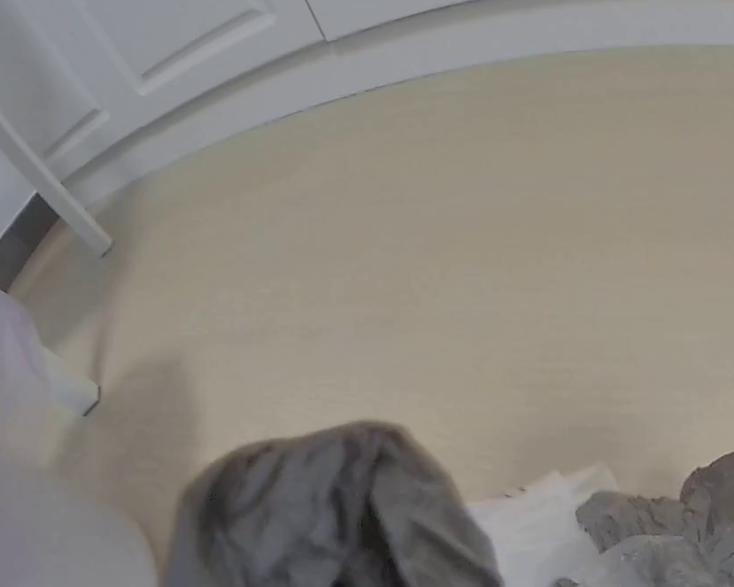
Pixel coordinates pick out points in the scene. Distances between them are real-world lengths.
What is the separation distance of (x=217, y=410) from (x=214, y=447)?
0.031 metres

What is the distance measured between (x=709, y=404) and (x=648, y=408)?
0.097 feet

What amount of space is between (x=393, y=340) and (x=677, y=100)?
0.336m

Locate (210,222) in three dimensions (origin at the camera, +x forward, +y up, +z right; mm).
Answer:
(584, 88, -188)

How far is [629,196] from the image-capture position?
288 mm

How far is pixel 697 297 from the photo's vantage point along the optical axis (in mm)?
207

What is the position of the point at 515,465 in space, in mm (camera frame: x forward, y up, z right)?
(193, -78, 66)

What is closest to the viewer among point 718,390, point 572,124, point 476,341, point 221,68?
point 718,390

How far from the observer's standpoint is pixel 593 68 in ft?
1.493

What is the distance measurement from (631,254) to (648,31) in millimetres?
367

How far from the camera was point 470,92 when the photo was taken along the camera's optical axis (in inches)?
20.37

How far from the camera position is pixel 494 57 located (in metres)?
0.553

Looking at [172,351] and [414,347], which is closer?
[414,347]

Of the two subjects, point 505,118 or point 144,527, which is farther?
point 505,118

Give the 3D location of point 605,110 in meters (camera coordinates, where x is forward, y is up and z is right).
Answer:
(0.383, 0.178, 0.199)

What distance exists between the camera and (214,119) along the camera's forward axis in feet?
2.592

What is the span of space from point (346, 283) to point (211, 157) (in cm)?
53.8

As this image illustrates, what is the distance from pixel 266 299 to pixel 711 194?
34.4 cm

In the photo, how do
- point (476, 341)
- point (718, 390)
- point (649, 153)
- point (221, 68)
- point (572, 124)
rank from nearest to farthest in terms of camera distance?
point (718, 390) → point (476, 341) → point (649, 153) → point (572, 124) → point (221, 68)

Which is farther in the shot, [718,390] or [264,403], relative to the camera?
[264,403]

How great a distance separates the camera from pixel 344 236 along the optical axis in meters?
0.406

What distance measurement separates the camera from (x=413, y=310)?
301mm

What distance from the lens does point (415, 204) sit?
391 millimetres
